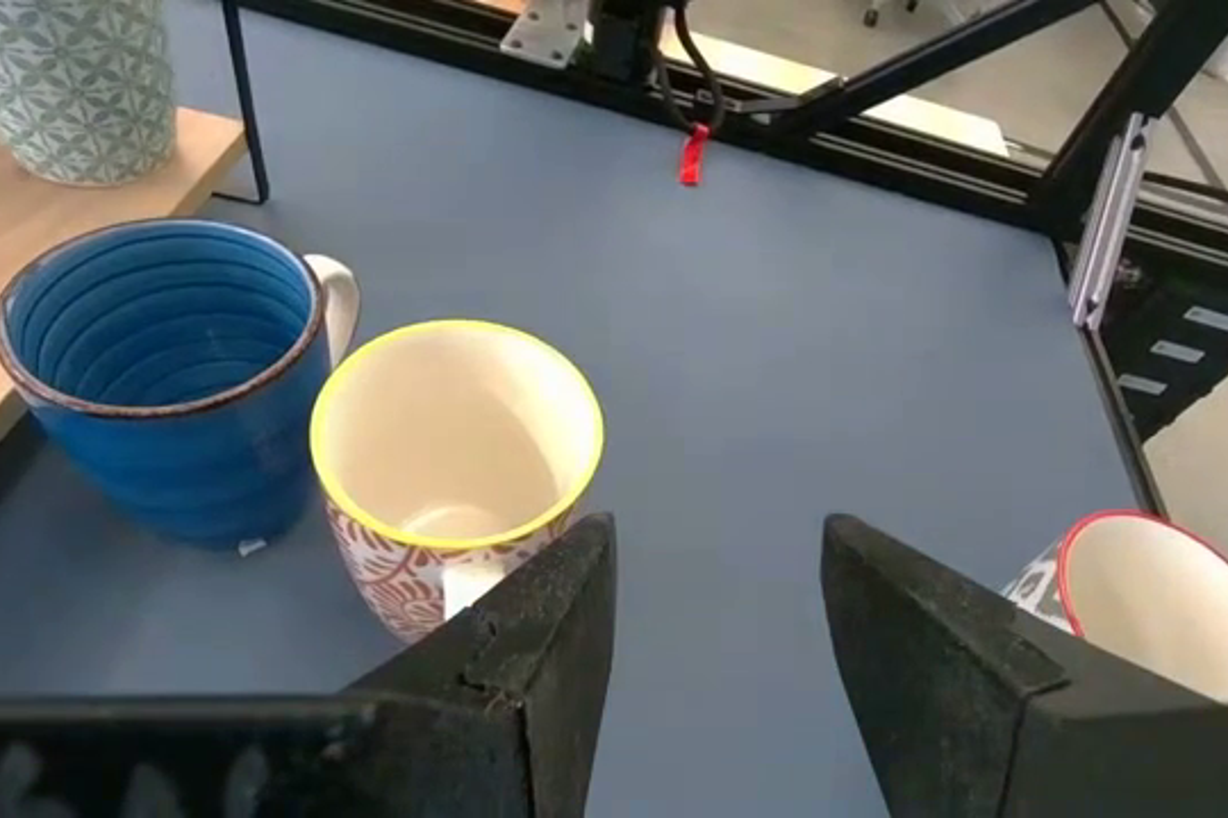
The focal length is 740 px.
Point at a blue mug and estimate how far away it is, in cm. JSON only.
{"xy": [160, 373], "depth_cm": 26.6}
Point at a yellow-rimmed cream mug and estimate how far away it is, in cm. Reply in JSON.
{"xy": [455, 491], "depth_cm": 28.4}
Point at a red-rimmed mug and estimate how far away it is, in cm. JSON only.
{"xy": [1160, 614], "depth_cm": 25.9}
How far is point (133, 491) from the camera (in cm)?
22.6
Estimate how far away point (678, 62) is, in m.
0.573
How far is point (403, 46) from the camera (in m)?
0.533
